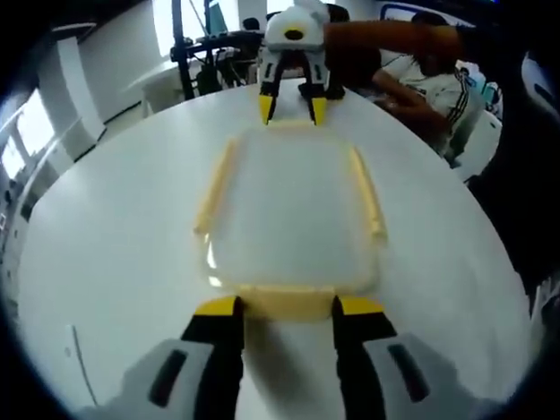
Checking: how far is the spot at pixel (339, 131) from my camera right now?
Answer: Roughly 24 cm from the viewpoint.
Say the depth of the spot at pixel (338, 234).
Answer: It's roughly 15 cm from the lens.
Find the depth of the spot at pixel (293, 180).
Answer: Roughly 18 cm.
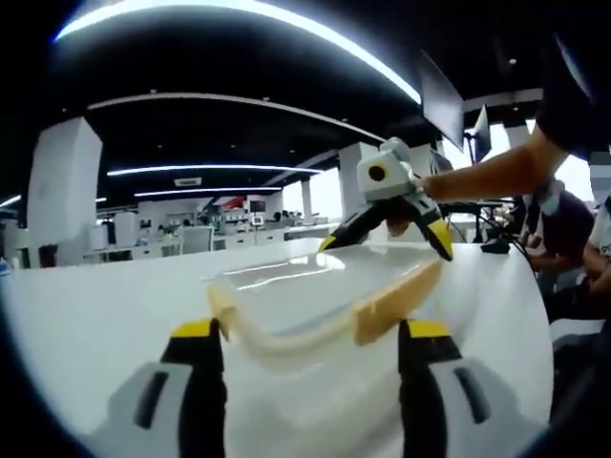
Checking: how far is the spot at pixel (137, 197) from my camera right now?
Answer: Roughly 441 cm from the viewpoint.
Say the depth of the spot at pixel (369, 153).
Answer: It's roughly 457 cm from the lens.
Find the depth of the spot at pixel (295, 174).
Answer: Roughly 555 cm.
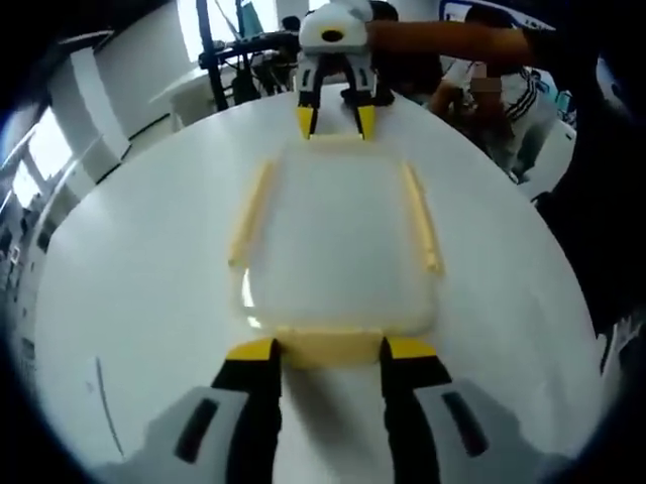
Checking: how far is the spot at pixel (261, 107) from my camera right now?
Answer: Roughly 33 cm from the viewpoint.
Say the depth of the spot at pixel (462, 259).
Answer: It's roughly 15 cm from the lens.
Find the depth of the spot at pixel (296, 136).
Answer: Roughly 25 cm.
